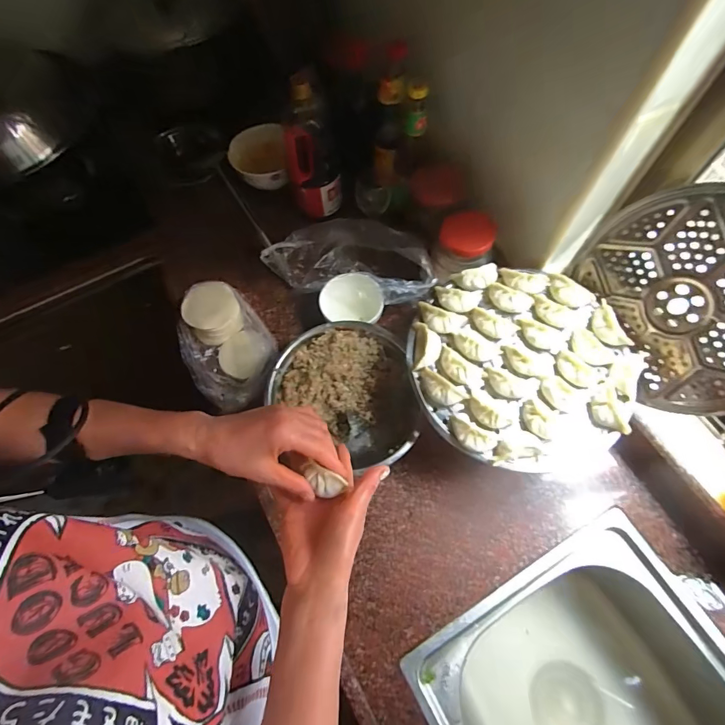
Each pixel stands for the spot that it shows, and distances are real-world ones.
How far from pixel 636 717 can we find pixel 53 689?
0.83 m

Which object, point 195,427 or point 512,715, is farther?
point 512,715

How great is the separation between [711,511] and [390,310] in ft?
1.82

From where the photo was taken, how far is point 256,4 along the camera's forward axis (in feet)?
2.83

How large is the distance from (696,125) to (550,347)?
1.003 feet

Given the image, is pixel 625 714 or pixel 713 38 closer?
pixel 713 38

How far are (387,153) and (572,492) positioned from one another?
2.108 ft

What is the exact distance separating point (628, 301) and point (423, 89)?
1.439 feet

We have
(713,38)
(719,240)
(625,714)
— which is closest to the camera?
(713,38)

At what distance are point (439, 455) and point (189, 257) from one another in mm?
698

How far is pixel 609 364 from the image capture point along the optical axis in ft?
1.84

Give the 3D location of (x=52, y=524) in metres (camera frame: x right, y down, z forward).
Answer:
(-0.204, 0.107, 0.265)

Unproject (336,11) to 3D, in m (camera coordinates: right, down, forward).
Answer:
(-0.056, -0.744, 0.852)

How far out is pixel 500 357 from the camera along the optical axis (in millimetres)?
579

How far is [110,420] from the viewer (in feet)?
1.30

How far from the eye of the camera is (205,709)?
0.925 feet

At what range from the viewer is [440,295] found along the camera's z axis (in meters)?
0.60

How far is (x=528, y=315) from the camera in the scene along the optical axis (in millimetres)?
601

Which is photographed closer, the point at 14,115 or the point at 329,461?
the point at 329,461

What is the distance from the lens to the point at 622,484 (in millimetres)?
605

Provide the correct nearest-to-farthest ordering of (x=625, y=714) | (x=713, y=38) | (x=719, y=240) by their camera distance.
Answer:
(x=713, y=38) < (x=719, y=240) < (x=625, y=714)

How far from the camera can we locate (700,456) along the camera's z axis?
1.890 ft

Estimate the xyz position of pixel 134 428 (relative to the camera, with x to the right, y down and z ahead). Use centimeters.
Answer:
(-22.4, 6.5, 39.5)
